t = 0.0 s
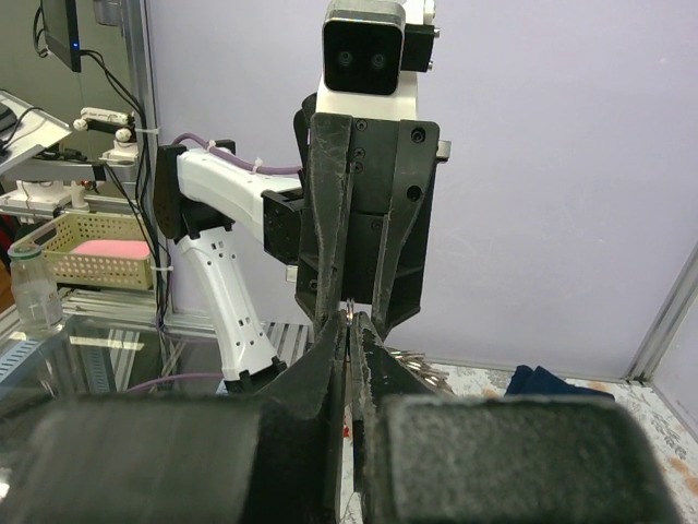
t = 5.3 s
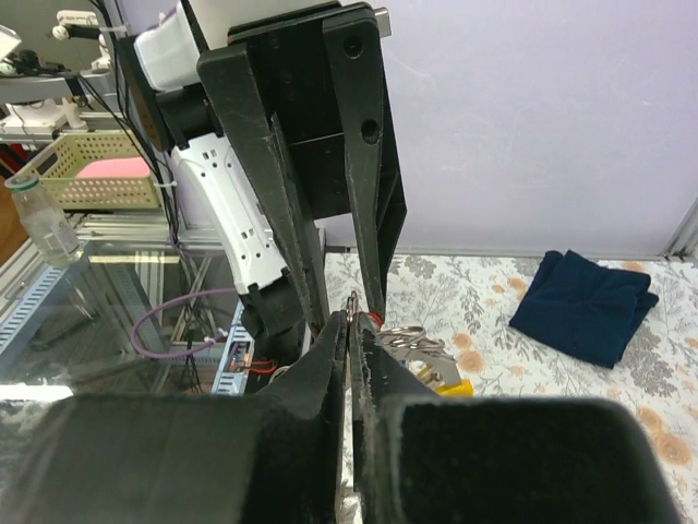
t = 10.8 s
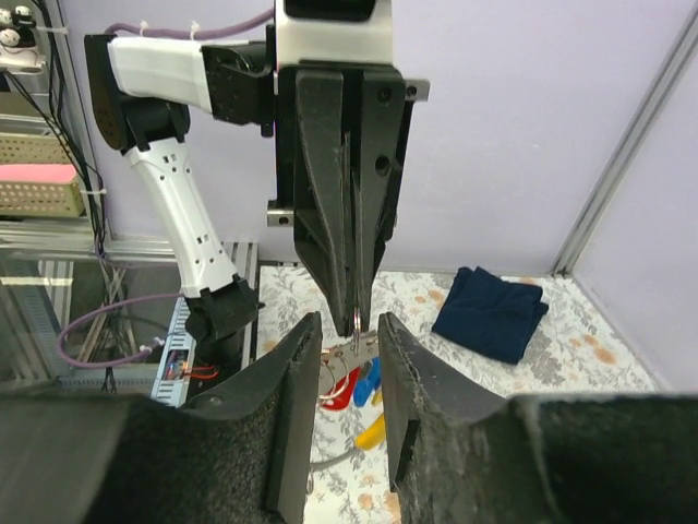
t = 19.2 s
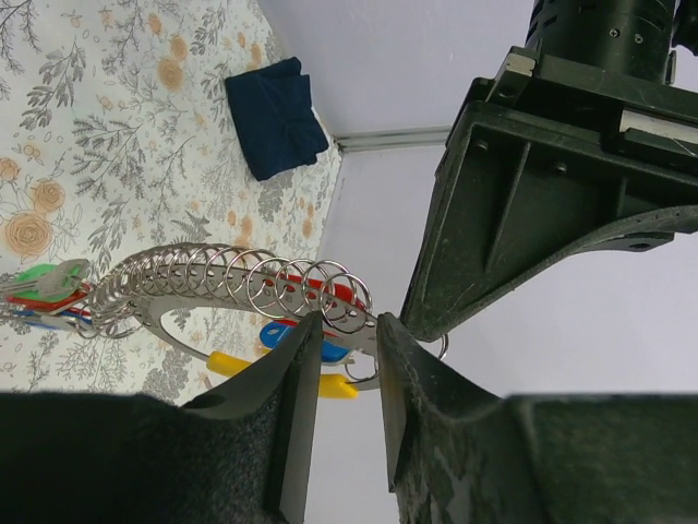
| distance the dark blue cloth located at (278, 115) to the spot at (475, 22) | 37.2 cm |
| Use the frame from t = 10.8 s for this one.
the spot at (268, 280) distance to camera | 82.0 cm |
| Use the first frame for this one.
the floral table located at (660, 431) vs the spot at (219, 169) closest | the spot at (219, 169) |
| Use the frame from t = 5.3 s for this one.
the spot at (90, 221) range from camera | 90.1 cm |
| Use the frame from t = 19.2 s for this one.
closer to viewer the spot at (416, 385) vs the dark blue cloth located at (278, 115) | the spot at (416, 385) |
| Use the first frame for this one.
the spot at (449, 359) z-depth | 91.6 cm |
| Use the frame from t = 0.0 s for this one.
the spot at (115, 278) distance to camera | 93.1 cm |
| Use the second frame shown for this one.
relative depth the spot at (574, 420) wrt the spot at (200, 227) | -84.0 cm |
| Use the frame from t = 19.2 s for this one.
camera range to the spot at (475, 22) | 72.0 cm |
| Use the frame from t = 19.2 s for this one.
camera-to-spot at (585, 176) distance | 15.9 cm |
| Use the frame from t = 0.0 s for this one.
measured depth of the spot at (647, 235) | 79.0 cm |
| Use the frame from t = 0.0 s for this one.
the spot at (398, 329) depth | 90.4 cm |
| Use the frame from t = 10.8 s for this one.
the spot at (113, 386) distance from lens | 60.0 cm |
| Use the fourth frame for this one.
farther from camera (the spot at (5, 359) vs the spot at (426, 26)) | the spot at (426, 26) |
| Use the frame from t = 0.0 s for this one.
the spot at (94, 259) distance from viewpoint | 92.2 cm |
